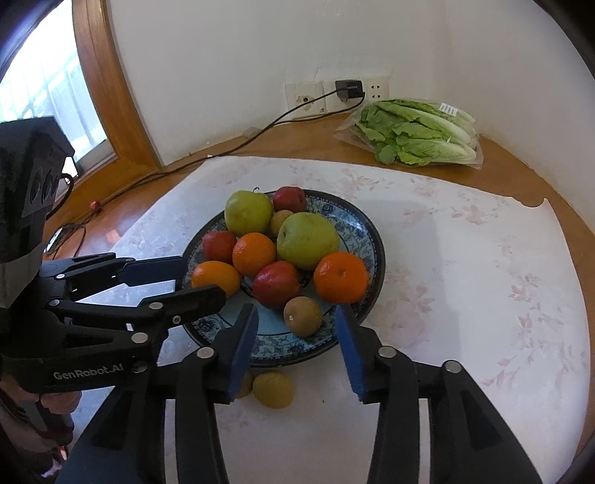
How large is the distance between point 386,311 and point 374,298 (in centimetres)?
2.4

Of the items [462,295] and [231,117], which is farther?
[231,117]

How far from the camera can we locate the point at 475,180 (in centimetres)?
24.5

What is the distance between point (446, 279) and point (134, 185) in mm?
605

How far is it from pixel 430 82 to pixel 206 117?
60.5 cm

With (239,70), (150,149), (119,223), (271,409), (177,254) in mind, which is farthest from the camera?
(150,149)

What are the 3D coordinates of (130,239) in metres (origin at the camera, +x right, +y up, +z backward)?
(-0.243, 0.017, -0.267)

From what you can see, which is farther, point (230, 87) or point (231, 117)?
point (231, 117)

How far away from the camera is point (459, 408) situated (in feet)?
0.15

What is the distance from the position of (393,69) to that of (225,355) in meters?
0.67

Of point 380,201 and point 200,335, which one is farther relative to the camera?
point 380,201

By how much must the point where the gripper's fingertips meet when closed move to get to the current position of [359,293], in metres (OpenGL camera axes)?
(0.037, 0.010, -0.010)

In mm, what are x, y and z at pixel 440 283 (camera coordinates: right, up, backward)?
(114, -26, -156)

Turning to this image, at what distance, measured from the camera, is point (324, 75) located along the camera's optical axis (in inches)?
16.26

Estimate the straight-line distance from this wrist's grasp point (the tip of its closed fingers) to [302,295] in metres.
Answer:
0.03

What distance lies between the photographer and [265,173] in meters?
0.32

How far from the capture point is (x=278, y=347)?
14.0cm

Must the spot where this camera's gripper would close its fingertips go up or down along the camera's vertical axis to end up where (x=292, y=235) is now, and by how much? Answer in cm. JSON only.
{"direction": "up", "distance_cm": 4.8}

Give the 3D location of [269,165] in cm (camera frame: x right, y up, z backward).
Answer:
(-4.5, 13.1, -33.1)

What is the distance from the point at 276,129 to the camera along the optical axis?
17.93 inches

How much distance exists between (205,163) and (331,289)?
0.37m

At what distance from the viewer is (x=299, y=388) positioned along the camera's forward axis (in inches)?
5.02

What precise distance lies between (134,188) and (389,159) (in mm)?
521

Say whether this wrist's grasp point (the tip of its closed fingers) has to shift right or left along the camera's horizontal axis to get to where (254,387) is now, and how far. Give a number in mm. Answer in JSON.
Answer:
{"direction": "left", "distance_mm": 27}

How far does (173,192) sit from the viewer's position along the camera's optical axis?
334 millimetres

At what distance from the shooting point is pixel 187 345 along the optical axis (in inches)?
6.16

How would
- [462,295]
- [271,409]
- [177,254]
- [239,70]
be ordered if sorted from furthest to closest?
1. [239,70]
2. [177,254]
3. [462,295]
4. [271,409]
